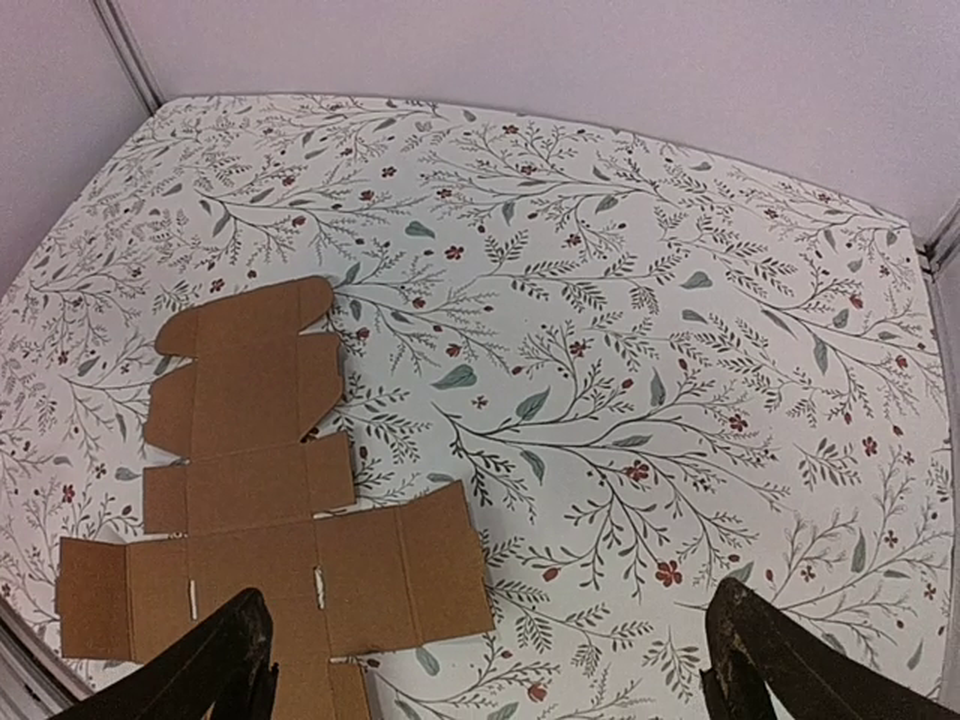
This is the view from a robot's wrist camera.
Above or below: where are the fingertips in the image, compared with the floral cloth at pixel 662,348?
below
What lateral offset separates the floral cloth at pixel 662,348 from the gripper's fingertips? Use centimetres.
right 14.3
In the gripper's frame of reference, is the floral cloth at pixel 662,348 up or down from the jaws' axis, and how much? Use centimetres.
down 7.0
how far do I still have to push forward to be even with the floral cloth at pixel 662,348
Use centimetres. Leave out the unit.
29.3
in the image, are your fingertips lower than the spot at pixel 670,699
no
